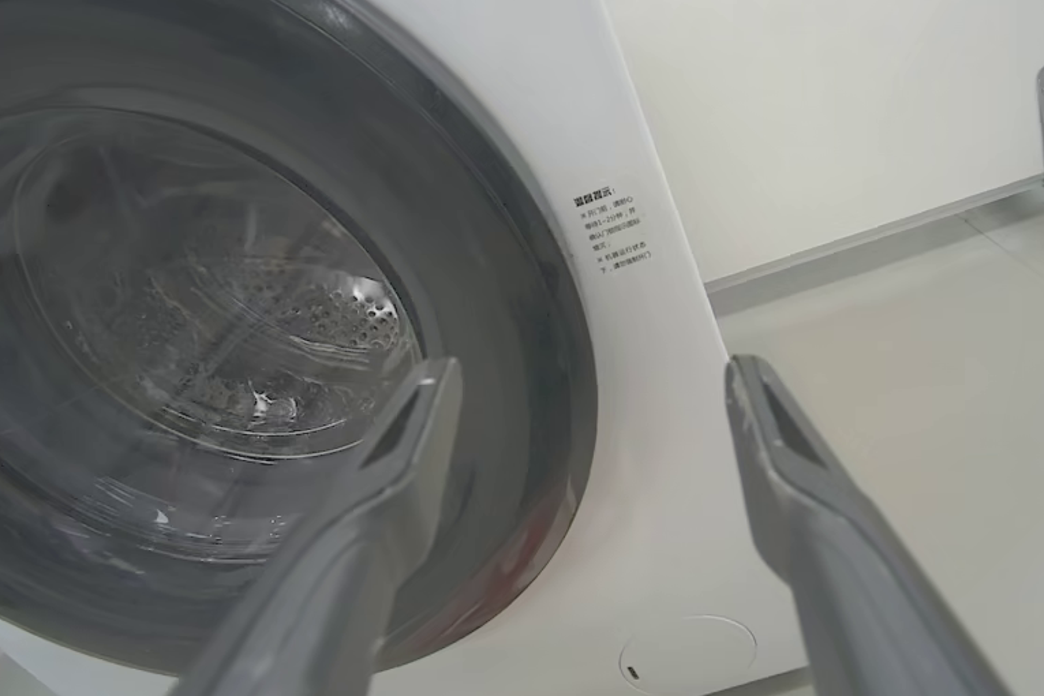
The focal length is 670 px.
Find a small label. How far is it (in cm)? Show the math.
Position in the image: (612, 224)
Edges: (600, 187), (624, 270)
Size in pixels = √((624 - 600)² + (270 - 187)²) = 86 px
Real size ≈ 4.6 cm
Depth = focal length × real size / size in pixels = 670 × 4.6 / 86 = 35.8 cm
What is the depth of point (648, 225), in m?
0.354
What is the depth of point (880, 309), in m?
0.964
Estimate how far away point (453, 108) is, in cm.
29.8
